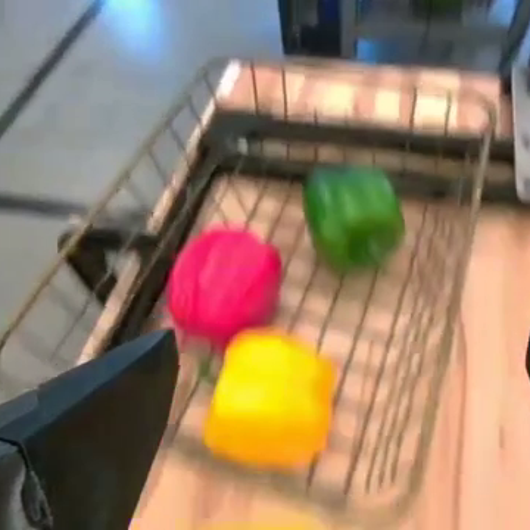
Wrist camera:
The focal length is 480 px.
Looking through the camera, the yellow pepper at 270,395 is about 10.6 inches away.
The real-world width of the red pepper at 224,281 is close to 3.1 inches.
Edge to edge, the green pepper at 352,215 spans 2.8 inches.
